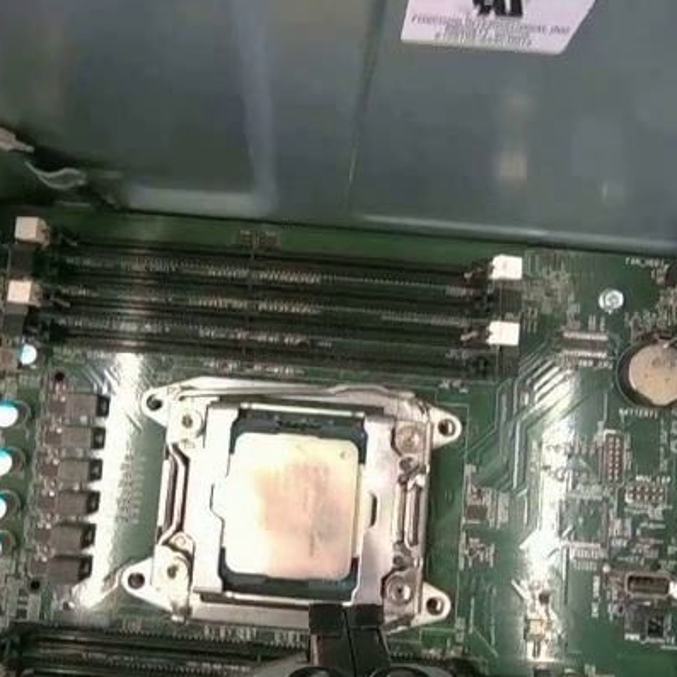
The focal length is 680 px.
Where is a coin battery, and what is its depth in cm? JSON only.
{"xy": [650, 369], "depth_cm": 21.4}
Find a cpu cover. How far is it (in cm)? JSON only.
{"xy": [191, 491], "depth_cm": 21.0}
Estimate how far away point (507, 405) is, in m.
0.219
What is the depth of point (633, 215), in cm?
19.8
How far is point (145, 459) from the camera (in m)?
0.216
